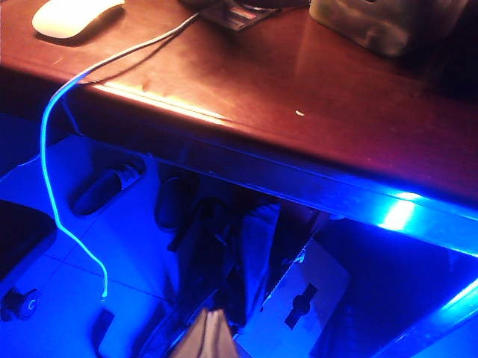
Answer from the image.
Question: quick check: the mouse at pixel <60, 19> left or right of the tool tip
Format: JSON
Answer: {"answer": "left"}

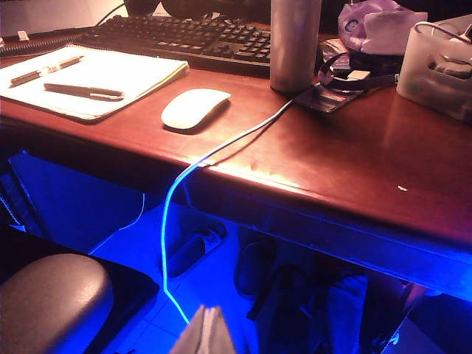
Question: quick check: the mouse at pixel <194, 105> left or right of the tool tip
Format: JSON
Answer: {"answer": "left"}

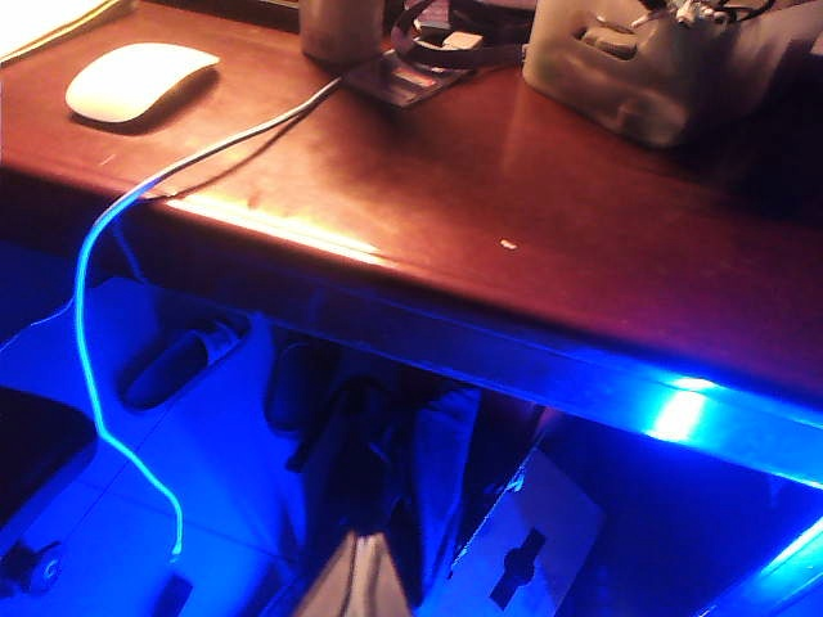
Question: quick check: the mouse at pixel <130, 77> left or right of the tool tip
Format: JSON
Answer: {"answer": "left"}

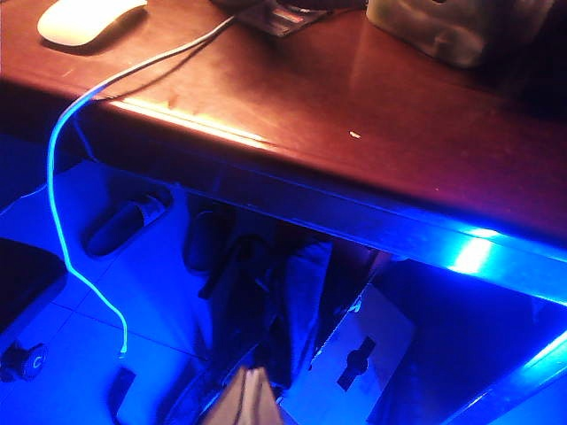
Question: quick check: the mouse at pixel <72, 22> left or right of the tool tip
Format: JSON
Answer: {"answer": "left"}

